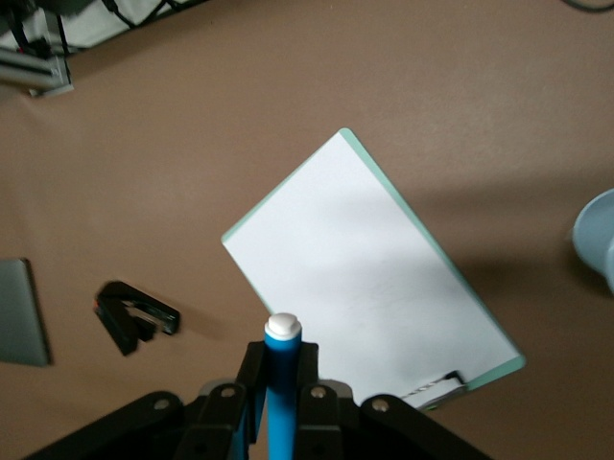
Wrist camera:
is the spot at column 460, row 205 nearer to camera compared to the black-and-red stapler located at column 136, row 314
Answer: yep
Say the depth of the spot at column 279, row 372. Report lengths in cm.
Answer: The camera is 15.1cm from the spot at column 279, row 372.
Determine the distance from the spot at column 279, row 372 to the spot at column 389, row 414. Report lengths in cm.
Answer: Best guess: 5.8cm.
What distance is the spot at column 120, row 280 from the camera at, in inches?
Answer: 23.0in from the camera.
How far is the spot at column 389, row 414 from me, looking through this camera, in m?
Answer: About 0.105m from the camera.
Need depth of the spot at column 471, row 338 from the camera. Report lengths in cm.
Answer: Estimated at 38.6cm.
